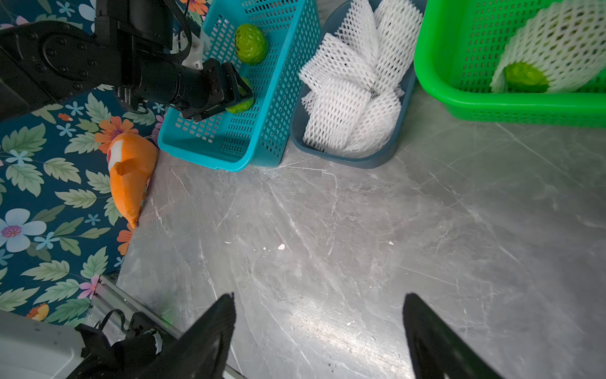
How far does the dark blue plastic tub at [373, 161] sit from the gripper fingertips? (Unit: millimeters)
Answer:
207 mm
